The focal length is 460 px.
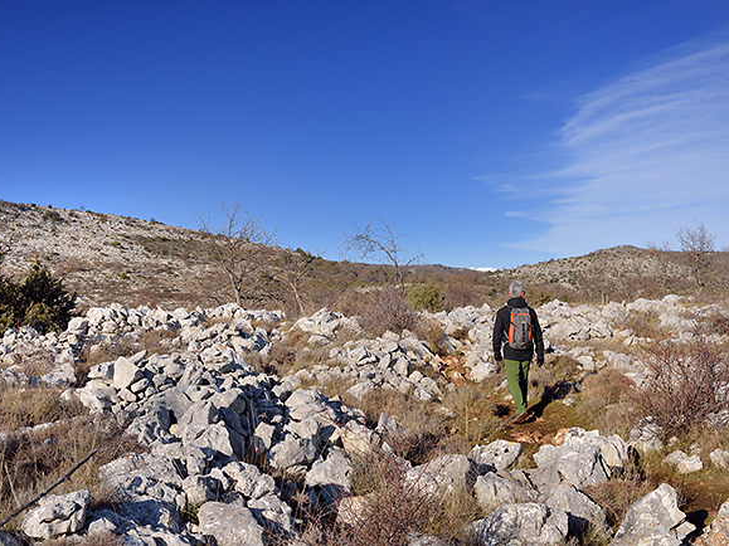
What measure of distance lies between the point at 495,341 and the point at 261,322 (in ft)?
24.2

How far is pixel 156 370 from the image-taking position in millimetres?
7258

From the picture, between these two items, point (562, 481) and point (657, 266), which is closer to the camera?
point (562, 481)

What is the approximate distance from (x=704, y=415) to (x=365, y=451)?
13.8ft

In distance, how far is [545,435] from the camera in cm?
687

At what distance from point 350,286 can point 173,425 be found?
15.5m

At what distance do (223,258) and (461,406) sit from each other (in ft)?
51.7

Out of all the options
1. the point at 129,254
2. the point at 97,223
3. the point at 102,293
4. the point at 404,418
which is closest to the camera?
the point at 404,418

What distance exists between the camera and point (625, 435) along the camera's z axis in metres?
6.03

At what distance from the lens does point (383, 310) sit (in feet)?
38.2

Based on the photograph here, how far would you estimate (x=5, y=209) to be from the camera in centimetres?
4519

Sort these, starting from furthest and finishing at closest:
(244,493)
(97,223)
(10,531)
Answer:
(97,223) > (244,493) > (10,531)

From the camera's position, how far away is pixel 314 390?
695cm

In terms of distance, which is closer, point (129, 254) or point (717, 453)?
point (717, 453)

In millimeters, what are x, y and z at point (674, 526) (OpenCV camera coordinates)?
(2476, 2032, 3725)

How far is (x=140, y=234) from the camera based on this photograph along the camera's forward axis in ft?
162

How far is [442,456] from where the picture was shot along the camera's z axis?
5.01 m

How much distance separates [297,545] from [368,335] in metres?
7.66

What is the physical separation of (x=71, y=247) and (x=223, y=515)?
4415 centimetres

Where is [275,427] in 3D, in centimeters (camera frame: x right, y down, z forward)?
(-114, 197, 582)

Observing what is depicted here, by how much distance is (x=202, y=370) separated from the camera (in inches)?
283

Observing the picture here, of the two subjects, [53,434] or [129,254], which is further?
[129,254]

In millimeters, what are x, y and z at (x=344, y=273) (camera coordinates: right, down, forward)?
(-1543, 68, 34723)
